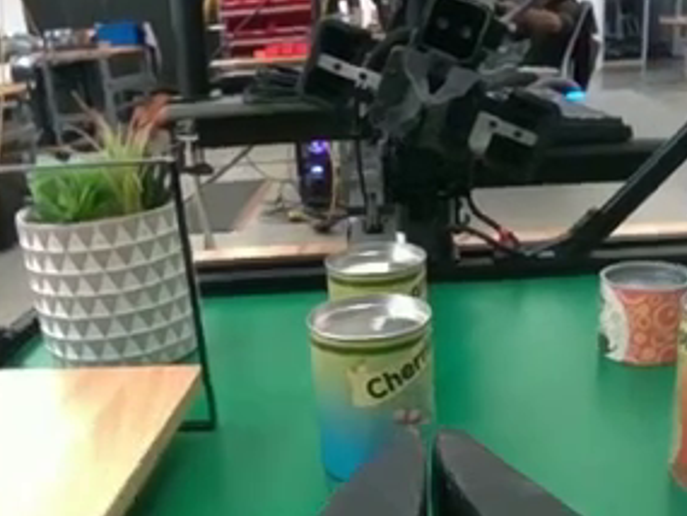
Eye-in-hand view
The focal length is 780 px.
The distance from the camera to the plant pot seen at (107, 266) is 59.7 cm.
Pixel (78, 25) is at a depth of 473.6 cm.
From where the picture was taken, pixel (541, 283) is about 75.8 cm away.
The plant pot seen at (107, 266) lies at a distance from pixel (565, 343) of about 36.1 cm.
